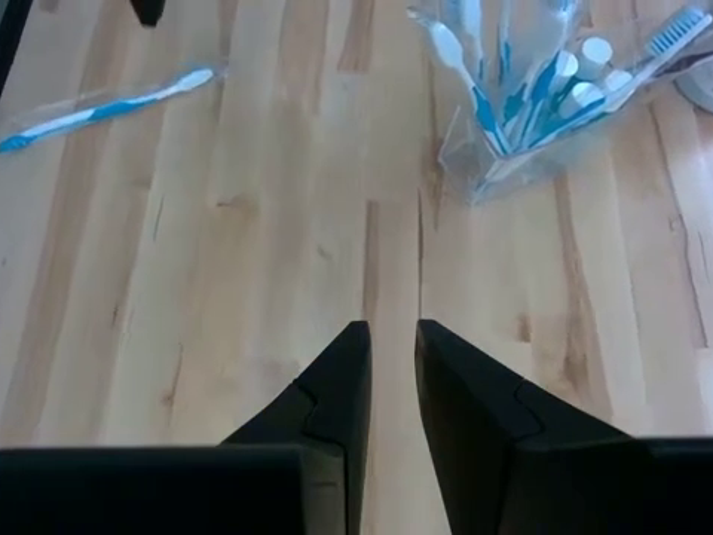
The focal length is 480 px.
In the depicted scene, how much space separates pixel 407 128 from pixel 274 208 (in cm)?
13.9

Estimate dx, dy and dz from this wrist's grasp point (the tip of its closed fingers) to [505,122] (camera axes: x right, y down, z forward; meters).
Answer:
(0.093, -0.118, 0.225)

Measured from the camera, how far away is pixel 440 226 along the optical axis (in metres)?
0.398

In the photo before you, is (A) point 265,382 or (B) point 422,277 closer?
(A) point 265,382

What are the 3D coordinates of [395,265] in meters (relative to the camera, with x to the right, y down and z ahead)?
(0.031, -0.002, 0.385)

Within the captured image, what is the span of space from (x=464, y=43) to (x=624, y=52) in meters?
0.295

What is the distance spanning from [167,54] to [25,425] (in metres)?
0.323

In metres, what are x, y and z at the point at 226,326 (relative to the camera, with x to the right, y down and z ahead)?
(-0.097, 0.044, 0.360)

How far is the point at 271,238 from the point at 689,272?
34.7 cm

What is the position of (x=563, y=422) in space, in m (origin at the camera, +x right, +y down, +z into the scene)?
(0.027, 0.021, 0.064)

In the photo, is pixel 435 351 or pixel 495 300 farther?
pixel 495 300

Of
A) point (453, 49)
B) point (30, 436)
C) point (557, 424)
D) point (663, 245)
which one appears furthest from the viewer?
point (663, 245)

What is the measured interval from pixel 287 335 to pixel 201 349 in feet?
0.208

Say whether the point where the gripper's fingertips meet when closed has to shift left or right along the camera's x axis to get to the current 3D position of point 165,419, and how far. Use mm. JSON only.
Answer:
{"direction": "left", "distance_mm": 144}

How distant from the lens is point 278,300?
369mm

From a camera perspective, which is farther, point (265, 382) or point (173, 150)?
point (173, 150)

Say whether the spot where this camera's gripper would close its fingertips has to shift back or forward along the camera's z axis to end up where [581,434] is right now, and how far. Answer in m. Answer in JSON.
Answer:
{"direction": "back", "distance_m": 0.048}

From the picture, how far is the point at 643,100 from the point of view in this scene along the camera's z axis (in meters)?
0.453

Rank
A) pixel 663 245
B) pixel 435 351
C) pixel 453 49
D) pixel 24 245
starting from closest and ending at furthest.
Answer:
pixel 435 351 → pixel 453 49 → pixel 24 245 → pixel 663 245

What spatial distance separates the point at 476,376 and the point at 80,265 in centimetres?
36.9

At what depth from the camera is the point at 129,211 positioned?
0.383 m

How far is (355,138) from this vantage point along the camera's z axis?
41.9 centimetres

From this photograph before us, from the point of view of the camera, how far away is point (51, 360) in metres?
0.343

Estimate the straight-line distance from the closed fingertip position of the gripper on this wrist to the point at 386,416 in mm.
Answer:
255

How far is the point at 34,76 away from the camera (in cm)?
41.5

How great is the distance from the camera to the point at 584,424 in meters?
0.064

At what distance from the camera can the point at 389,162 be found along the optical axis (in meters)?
0.414
